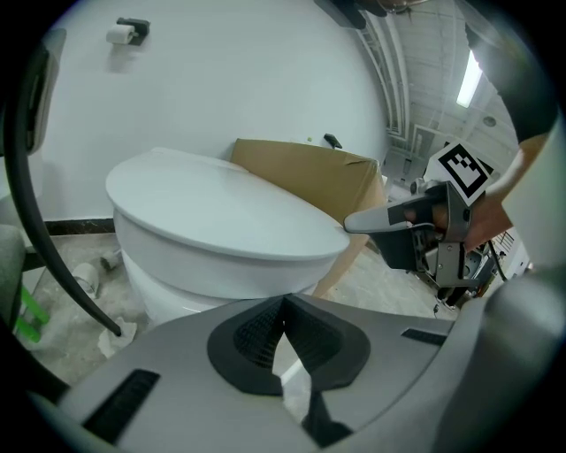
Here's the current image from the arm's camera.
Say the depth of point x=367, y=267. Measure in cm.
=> 134cm
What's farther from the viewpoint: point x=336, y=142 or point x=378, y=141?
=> point x=378, y=141
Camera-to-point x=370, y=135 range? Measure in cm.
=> 181cm
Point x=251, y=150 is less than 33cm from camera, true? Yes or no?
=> no
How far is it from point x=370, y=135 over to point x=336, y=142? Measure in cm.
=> 131cm
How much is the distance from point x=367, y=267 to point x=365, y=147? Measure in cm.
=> 200cm
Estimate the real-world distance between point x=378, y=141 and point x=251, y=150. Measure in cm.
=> 300cm
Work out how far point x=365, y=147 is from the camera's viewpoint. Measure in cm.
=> 190cm
